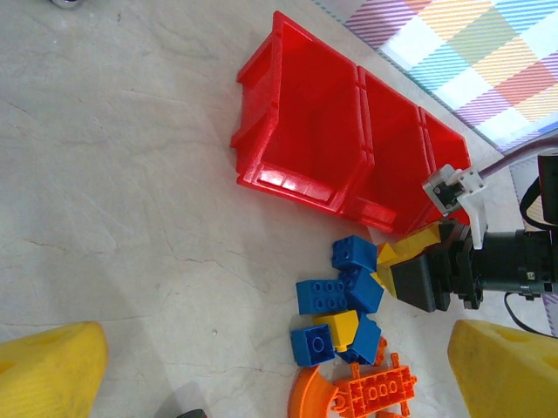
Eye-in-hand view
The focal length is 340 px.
Looking at this image, is the blue block at <312, 344> to the left of the gripper? No.
Identify the direction, left or right, in which the blue cube at <363, 350> must move to be horizontally centred in the picture. Left.
Looking at this wrist camera image, in which direction, left or right, would the orange lego at <364, 395> have to be shifted to sit in line with the gripper? Left.
Is the blue brick at <353, 252> to be moved right or left in the image to line up with the gripper, which stays still? Left.
Tell me whether the blue brick at <353, 252> needs to go down or up in the image to reach the blue cube at <363, 350>. Down.
